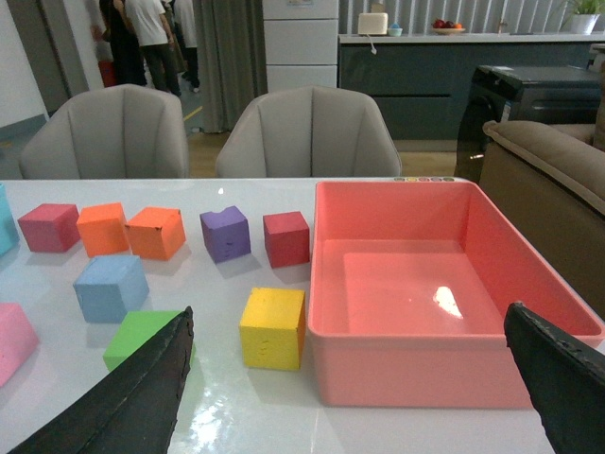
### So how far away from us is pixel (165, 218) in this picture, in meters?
0.580

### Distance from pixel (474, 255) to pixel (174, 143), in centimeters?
80.2

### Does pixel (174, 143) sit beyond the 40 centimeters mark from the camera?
yes

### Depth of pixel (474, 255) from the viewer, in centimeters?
56.0

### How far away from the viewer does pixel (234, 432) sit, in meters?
0.351

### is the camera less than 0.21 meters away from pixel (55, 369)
no

